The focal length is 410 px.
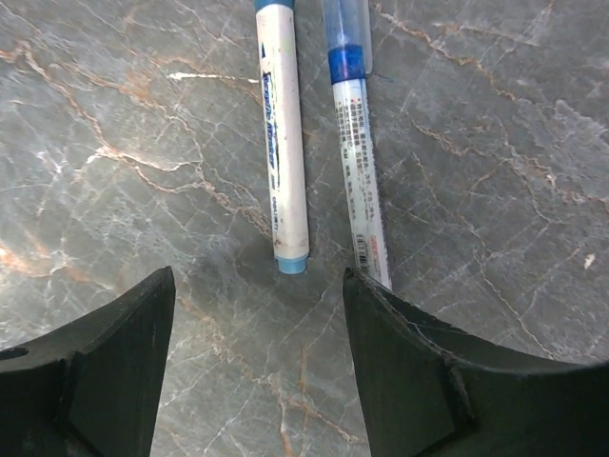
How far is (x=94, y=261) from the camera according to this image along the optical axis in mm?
162

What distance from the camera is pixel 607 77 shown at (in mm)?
151

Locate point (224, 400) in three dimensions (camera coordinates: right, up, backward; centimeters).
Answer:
(-3.5, -7.5, -17.6)

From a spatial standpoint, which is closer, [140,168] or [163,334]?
[163,334]

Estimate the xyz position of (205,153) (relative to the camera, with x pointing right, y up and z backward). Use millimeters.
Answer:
(-38, 28, -154)

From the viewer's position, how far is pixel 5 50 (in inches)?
5.69

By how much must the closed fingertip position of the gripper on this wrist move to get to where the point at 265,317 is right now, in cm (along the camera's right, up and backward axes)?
(0.0, -1.9, -1.9)

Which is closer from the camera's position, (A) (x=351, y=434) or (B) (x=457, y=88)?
(B) (x=457, y=88)

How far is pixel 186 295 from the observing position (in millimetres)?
165

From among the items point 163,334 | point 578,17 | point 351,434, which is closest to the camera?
point 163,334

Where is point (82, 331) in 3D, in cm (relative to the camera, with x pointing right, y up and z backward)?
(-4.8, -2.2, -8.3)

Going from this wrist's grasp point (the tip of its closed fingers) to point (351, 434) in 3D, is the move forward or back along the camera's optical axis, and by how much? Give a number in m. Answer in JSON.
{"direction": "forward", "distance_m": 0.031}

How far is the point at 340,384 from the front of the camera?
174 mm

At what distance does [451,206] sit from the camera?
0.159 metres

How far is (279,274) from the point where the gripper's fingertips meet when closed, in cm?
1.7

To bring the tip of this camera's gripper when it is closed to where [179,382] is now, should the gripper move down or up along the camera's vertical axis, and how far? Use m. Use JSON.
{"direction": "down", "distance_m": 0.050}

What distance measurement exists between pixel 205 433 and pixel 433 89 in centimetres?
16.9

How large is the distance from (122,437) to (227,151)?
101 mm

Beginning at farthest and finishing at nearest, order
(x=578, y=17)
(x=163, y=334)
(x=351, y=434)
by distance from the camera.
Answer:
1. (x=351, y=434)
2. (x=578, y=17)
3. (x=163, y=334)

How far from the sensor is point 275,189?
5.85 inches

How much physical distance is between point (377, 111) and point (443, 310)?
0.267 ft

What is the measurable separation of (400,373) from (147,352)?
66 millimetres

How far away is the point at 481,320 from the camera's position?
169 mm

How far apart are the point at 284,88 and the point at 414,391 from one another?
0.102 meters

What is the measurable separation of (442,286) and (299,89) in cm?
9.3

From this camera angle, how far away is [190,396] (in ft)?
0.574

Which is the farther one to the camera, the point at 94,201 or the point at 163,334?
the point at 94,201
